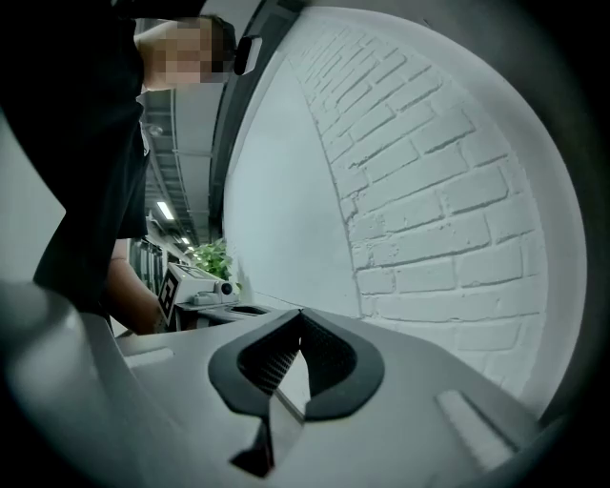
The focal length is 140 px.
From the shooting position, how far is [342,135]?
328mm

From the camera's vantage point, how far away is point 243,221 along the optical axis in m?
1.201

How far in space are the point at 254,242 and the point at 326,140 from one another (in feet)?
2.562

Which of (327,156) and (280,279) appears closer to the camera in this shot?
(327,156)

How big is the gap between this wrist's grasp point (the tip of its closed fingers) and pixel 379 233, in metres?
0.245

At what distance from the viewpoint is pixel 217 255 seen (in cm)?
119.8

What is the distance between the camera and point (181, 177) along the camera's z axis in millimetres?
2028

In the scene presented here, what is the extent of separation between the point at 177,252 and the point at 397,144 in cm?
694.8

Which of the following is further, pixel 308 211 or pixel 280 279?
pixel 280 279

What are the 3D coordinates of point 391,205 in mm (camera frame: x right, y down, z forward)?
(167, -70, 253)

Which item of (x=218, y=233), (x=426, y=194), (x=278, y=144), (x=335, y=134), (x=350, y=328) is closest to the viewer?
(x=350, y=328)

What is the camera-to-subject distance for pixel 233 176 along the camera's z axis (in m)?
1.750

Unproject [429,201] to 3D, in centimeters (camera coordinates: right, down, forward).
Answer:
(21.1, -6.8, 19.6)

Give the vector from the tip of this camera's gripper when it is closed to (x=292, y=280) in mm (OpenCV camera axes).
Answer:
(-48, 107, 460)

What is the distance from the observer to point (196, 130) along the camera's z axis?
4.477ft

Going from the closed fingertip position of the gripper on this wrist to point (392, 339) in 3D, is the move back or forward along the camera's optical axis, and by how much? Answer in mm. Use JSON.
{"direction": "back", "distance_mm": 47}

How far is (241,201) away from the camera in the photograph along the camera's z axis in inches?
49.57

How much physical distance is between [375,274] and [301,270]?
0.908 ft

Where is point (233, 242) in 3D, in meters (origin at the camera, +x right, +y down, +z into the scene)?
(-0.898, 0.016, 1.665)

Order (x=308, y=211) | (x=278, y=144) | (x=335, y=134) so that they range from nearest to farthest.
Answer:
1. (x=335, y=134)
2. (x=308, y=211)
3. (x=278, y=144)

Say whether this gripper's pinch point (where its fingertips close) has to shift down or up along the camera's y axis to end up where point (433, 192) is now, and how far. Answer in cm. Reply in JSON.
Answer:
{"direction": "up", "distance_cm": 13.6}

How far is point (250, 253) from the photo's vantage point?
3.444 feet

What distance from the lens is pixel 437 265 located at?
192 mm

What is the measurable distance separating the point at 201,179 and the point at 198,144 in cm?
83.7

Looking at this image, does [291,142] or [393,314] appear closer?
[393,314]

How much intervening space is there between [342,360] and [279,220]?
609 millimetres

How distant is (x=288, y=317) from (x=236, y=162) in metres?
2.018
